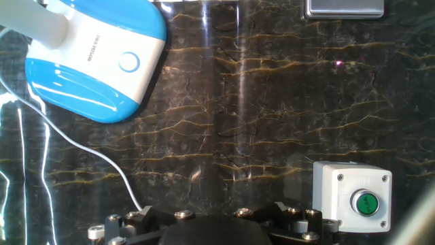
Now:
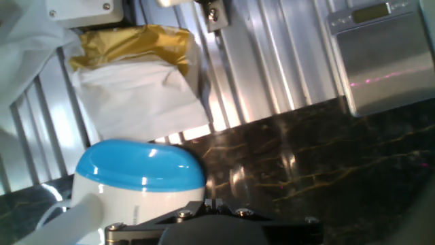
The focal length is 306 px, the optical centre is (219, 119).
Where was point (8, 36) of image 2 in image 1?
out of view
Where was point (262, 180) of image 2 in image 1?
[217, 54]
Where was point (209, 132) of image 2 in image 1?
[180, 0]
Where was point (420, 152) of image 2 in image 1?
[356, 63]
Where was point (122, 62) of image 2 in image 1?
out of view
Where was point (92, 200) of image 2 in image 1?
[60, 17]
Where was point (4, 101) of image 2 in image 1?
out of view
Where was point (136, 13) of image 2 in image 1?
out of view
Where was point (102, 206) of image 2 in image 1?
[68, 27]
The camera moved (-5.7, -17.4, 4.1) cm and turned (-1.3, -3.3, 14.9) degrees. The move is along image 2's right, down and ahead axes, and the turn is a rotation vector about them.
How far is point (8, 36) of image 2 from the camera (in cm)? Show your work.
Same point in image 1: out of view, so can't triangulate
Estimated depth ~ 34.9 cm
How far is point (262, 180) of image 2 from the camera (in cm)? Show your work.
Same point in image 1: (217, 54)
Lens distortion: small
With the camera's turn undone = (217, 54) rotated by (1.3, 3.3, -14.9) degrees = (217, 47)
Shift in y = 47 - 180 = -133 px
Pixels from centre = 47 - 119 = -72 px
Depth = (focal length * move down - pixels from centre * move ahead) / shift = (306 * (-17.4) - (-72) * 4.1) / (-133) = (-5324.4 - (-295.2)) / (-133) = -5029.2 / (-133) = 37.8 cm
